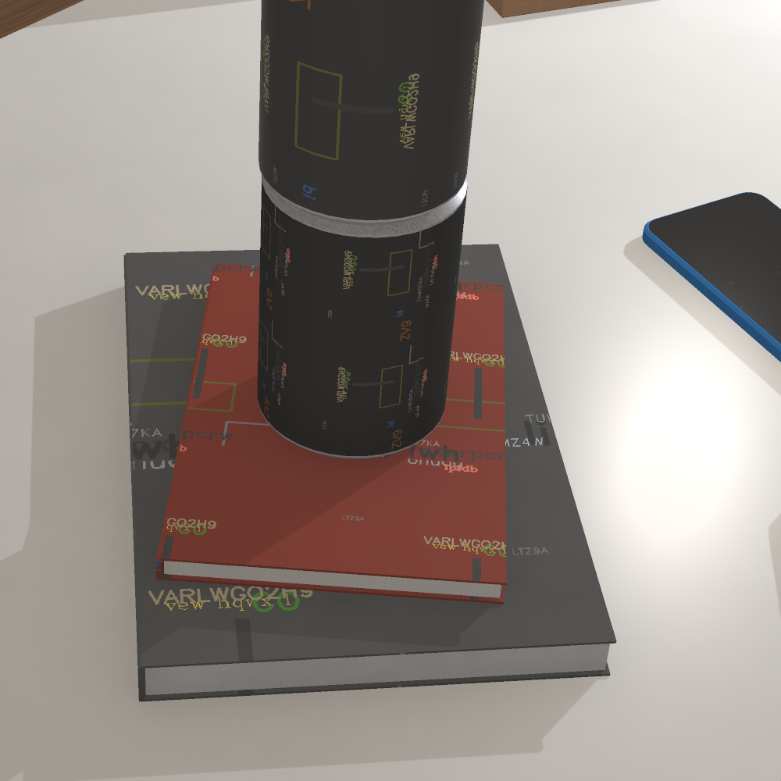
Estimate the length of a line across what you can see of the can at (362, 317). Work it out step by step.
Physical size: about 7.2 cm
Edge pixels: (258, 315), (453, 319)
Size in the image = sqrt((453 - 258)^2 + (319 - 315)^2) = 195 px
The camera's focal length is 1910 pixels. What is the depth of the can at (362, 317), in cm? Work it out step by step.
Distance from the camera = focal length * physical size / size in the image = 1910 * 7.2 / 195 = 70.5 cm
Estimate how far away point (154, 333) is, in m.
0.799
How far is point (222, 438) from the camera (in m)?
0.733
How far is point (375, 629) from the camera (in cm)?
67.5
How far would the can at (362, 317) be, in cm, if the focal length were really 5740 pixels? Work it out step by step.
Distance from the camera = focal length * physical size / size in the image = 5740 * 7.2 / 195 = 211.9 cm
